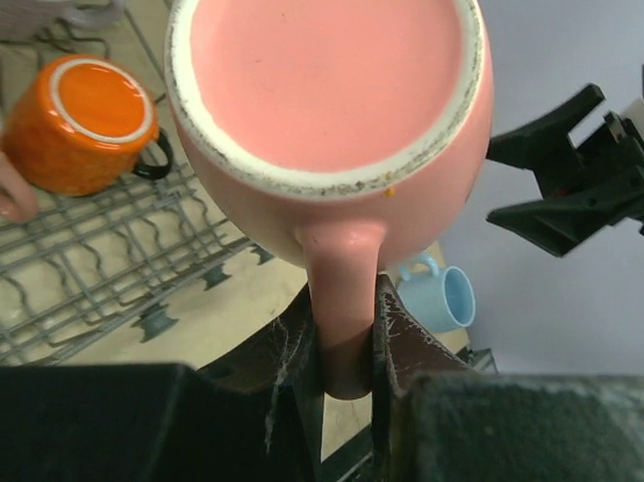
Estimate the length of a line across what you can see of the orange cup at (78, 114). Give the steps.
Physical size ≈ 11.1 cm
Endpoints: (66, 57), (96, 192)
Size in the image = √((96 − 66)² + (192 − 57)²) = 138 px
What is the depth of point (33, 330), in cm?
33.6
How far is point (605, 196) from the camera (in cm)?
34.9
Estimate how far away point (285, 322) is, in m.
0.100
